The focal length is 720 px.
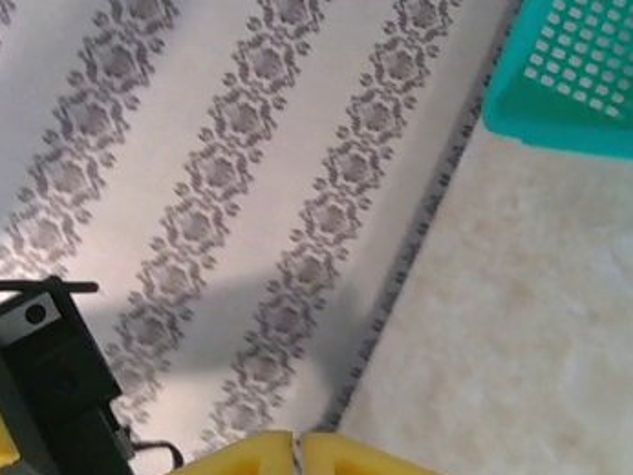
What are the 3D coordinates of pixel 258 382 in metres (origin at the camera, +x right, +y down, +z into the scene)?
(-0.063, 0.157, 0.792)

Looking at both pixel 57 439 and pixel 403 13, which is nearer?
pixel 57 439

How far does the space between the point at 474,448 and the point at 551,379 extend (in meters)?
0.09

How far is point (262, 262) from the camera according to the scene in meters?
0.76

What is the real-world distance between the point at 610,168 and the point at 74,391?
0.45 meters

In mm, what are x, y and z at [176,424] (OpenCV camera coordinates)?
(-149, 199, 771)

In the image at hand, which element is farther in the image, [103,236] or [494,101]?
[103,236]

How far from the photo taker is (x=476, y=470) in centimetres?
55.4

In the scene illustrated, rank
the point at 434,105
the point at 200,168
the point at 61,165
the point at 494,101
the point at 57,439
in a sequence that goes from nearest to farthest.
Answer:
the point at 57,439 → the point at 494,101 → the point at 61,165 → the point at 200,168 → the point at 434,105

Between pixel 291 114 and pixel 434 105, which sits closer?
pixel 291 114

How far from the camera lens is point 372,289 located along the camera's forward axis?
0.81 metres

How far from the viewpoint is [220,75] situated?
27.57 inches

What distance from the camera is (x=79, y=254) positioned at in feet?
2.29

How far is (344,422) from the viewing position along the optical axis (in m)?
0.74

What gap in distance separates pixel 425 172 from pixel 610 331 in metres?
0.35

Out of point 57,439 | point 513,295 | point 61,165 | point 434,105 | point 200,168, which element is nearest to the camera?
point 57,439

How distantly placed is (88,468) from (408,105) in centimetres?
63.9

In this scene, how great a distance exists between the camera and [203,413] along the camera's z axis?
779 millimetres

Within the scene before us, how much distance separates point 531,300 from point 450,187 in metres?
0.19

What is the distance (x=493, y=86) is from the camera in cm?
51.2

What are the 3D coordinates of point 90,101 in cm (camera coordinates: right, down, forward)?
(-21.3, -12.9, 66.5)

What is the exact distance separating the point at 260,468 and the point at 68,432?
0.13 m

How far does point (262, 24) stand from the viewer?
702mm
